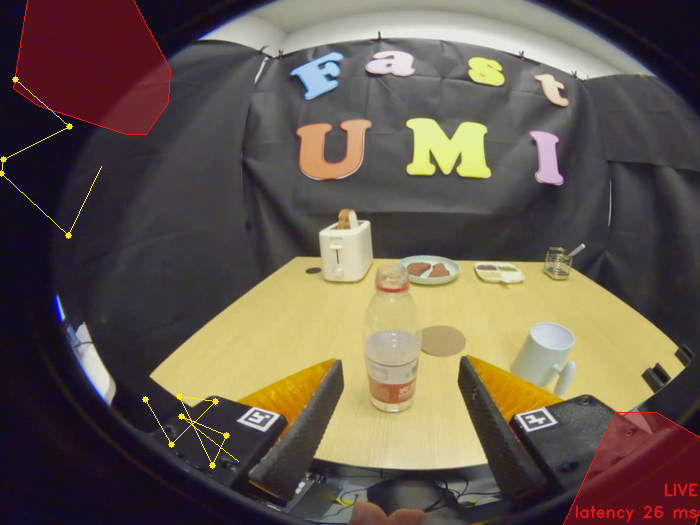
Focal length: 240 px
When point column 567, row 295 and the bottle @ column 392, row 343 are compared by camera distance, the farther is point column 567, row 295.
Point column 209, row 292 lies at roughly 835 millimeters from the camera.
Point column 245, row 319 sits 510 millimeters from the camera.
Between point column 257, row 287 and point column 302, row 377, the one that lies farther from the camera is point column 257, row 287.
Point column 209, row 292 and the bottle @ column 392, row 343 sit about 902 millimeters from each other.
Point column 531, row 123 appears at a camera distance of 626 millimeters.
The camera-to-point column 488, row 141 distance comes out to 725 millimeters.
